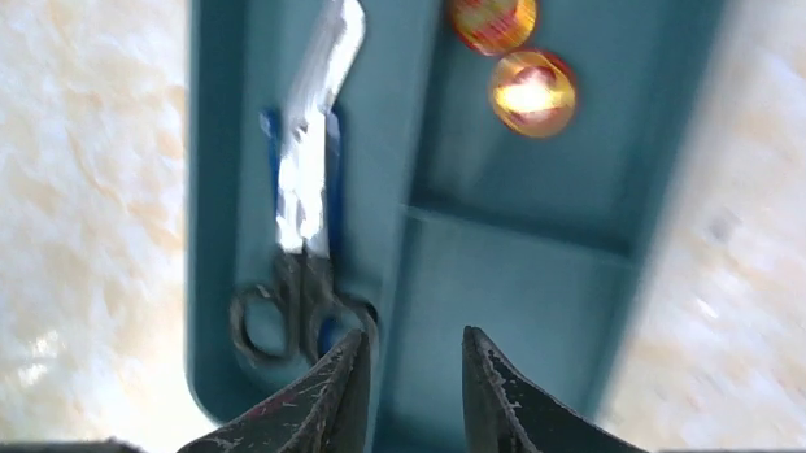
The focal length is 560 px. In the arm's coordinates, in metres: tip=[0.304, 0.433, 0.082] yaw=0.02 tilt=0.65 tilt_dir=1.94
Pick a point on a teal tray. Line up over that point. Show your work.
Teal tray: at (501, 223)
Where the gripper would land: (464, 274)
Gap right in the picture: about 0.014 m
Gap up in the picture: about 0.020 m
Picture right, in the arm's axes = (cos(yaw), sin(yaw)) = (cos(0.02), sin(0.02)) = (1.000, 0.020)
Picture up, in the arm's axes = (-sin(yaw), cos(yaw)) = (-0.020, 1.000)
Move = gap right * picture right + gap up * picture up = 0.014 * (1.000, 0.020) + 0.020 * (-0.020, 1.000) = (0.014, 0.020) m
Goal = tip + move = (0.304, 0.433) + (0.014, 0.020) = (0.318, 0.453) m
Length of the move = sqrt(0.014^2 + 0.020^2) = 0.024 m
Lined up to begin with (within 0.02 m)? 0.024 >= 0.02, so no
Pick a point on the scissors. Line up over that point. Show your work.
Scissors: at (314, 308)
Where the gripper would land: (464, 274)
Gap right in the picture: about -0.053 m
Gap up in the picture: about -0.014 m
Picture right, in the arm's axes = (cos(yaw), sin(yaw)) = (cos(0.02), sin(0.02)) = (1.000, 0.020)
Picture up, in the arm's axes = (-sin(yaw), cos(yaw)) = (-0.020, 1.000)
Move = gap right * picture right + gap up * picture up = -0.053 * (1.000, 0.020) + (-0.014) * (-0.020, 1.000) = (-0.053, -0.015) m
Goal = tip + move = (0.304, 0.433) + (-0.053, -0.015) = (0.251, 0.418) m
Length of the move = sqrt((-0.053)^2 + (-0.015)^2) = 0.055 m
Lined up to begin with (within 0.02 m)? 0.055 >= 0.02, so no
